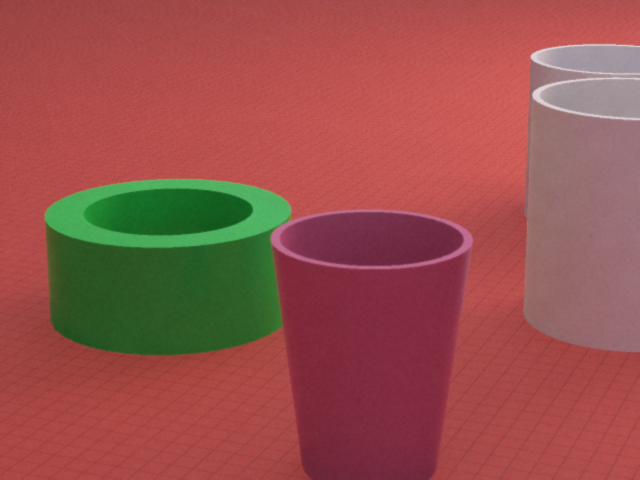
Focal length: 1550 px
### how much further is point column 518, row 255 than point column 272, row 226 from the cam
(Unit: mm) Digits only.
117

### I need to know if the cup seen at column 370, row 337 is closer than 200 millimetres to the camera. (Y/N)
N.

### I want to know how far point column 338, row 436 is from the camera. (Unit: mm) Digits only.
526

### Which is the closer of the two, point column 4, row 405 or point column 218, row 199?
point column 4, row 405

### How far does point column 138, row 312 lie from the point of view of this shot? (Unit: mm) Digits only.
651

